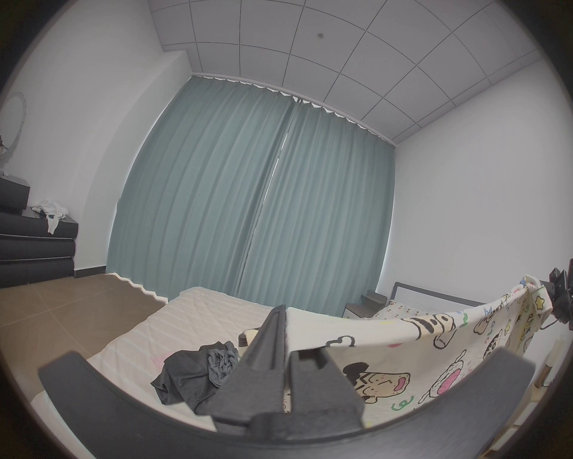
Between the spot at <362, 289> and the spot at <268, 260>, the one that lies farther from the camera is the spot at <362, 289>.
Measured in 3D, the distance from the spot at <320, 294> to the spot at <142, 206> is two hundred seventeen centimetres.
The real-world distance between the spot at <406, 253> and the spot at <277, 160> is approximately one hundred seventy-eight centimetres.
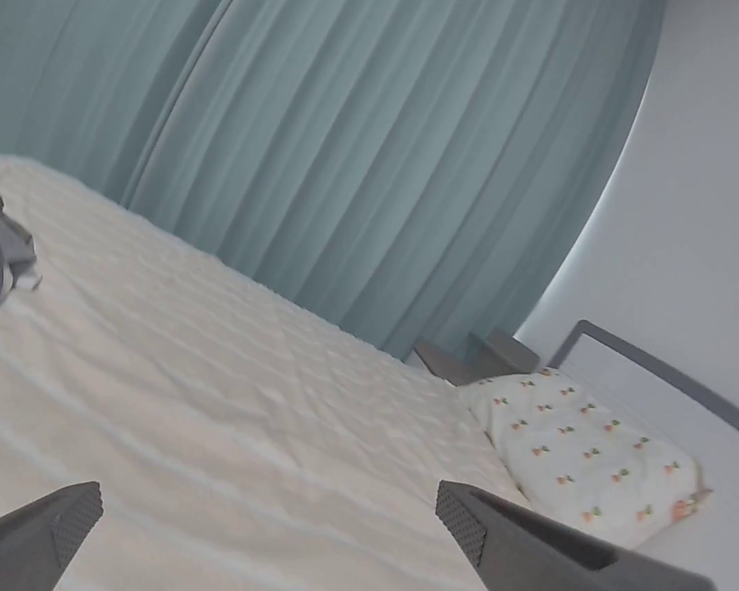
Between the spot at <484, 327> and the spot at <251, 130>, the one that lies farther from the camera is the spot at <484, 327>.
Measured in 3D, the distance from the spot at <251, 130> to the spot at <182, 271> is sixty-nine centimetres.
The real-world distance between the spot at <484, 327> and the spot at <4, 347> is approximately one hundred sixty-four centimetres.
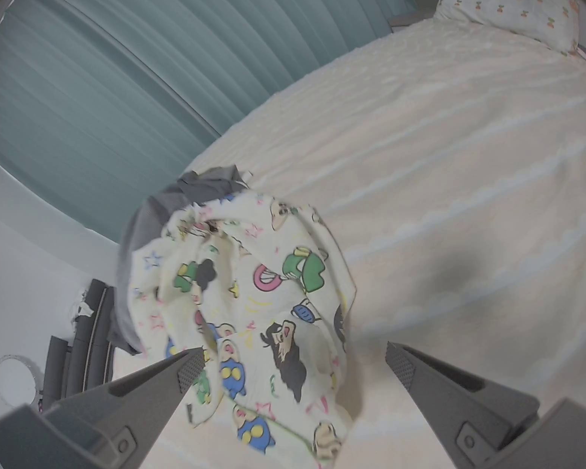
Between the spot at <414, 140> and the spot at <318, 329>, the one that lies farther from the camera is the spot at <414, 140>.
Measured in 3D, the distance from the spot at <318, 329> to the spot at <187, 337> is fifteen centimetres.
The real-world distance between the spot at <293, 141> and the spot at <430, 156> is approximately twenty-seven centimetres.
